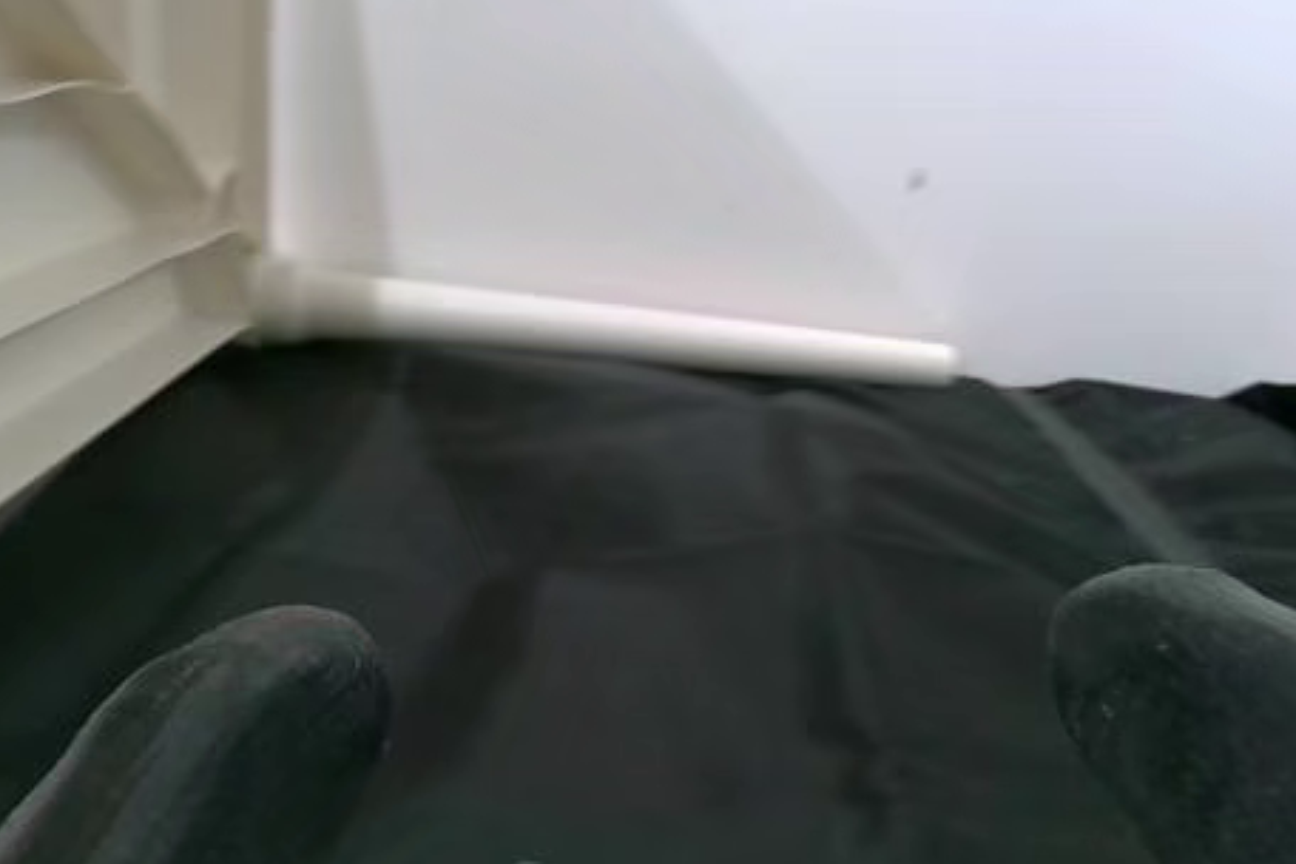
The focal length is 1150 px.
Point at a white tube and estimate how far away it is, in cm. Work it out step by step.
Pixel: (299, 302)
Edge pixels: (257, 298), (951, 346)
Span in pixels = √((951 - 257)² + (346 - 298)²) = 696 px
Real span ≈ 40.8 cm
Distance = focal length · real span / span in pixels = 1150 · 40.8 / 696 = 67.4 cm
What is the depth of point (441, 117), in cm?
66.2
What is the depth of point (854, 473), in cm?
49.7
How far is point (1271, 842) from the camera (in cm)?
7.2
